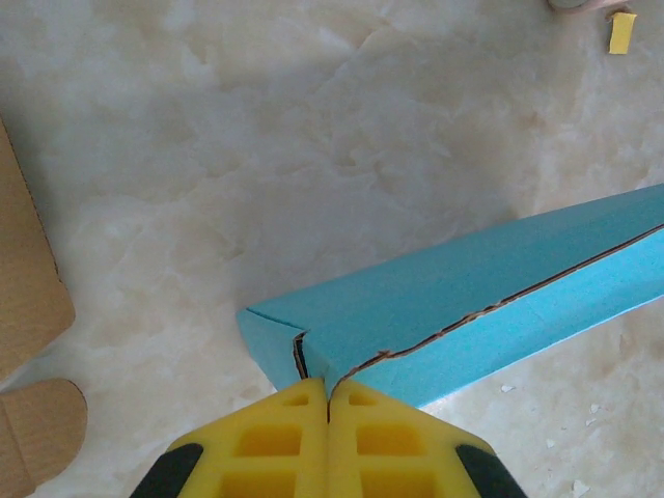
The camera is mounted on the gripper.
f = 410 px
Prompt: Suppose the right side of the image were blacked out. Would the part of the cardboard seen at (x=35, y=303) be hidden?
Response: no

Prompt: Of the two sideways gaps around the small yellow block seen at (x=624, y=21), is the gap to the left border the smaller one?
Response: no

Prompt: A gripper heading camera-left to come level with the small yellow block seen at (x=624, y=21) halts here. Which error is this, stopped short or overshot?
Response: overshot

